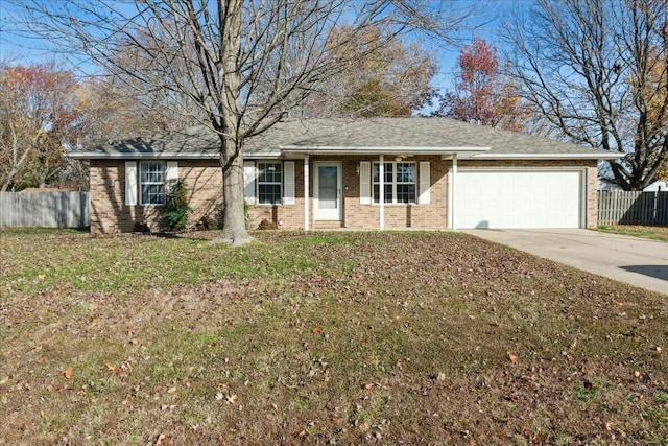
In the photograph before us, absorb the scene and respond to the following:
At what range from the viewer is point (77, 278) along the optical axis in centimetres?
672

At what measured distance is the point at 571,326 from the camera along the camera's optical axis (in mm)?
4734

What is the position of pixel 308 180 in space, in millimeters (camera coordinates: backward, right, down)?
(-14539, -830, -1389)

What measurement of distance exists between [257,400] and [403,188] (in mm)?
12488

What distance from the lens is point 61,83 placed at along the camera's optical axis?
84.2 feet

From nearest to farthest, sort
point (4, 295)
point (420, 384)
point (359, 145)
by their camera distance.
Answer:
1. point (420, 384)
2. point (4, 295)
3. point (359, 145)

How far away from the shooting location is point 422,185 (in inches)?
594

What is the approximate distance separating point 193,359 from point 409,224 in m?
11.8

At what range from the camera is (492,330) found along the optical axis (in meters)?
4.65

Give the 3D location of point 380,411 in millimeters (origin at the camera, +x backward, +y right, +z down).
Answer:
(-3119, 323, 1308)

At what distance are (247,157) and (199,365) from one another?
11.1m

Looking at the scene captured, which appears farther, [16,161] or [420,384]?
[16,161]

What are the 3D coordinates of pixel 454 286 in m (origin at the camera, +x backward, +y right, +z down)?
(-6.29, 1.69, 0.89)

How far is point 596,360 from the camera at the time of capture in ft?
12.8

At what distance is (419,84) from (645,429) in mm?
20222

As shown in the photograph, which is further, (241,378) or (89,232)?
(89,232)

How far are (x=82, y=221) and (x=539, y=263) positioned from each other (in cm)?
2010

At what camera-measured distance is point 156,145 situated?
49.0ft

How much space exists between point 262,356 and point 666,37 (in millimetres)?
23052

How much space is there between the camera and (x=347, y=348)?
421 centimetres

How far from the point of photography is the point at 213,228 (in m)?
14.6

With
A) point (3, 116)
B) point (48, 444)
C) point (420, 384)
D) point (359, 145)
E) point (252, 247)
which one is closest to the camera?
point (48, 444)

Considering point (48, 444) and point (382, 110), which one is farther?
point (382, 110)
